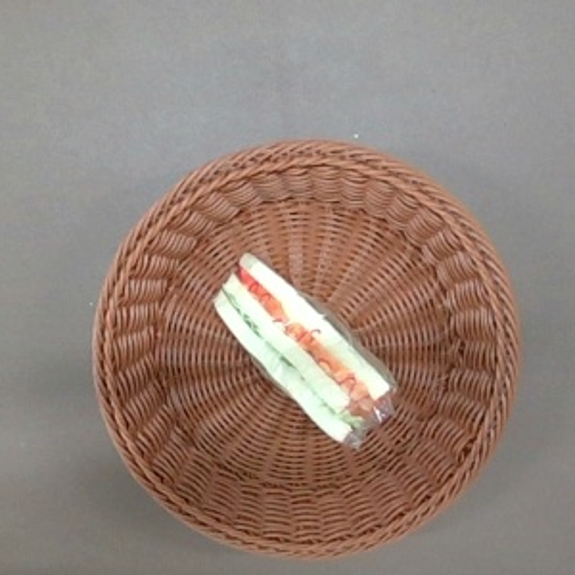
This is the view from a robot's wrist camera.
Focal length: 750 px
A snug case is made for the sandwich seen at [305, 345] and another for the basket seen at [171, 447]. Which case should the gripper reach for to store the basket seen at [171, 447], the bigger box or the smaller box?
the bigger box
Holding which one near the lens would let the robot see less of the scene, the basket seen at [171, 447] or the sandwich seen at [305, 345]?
the basket
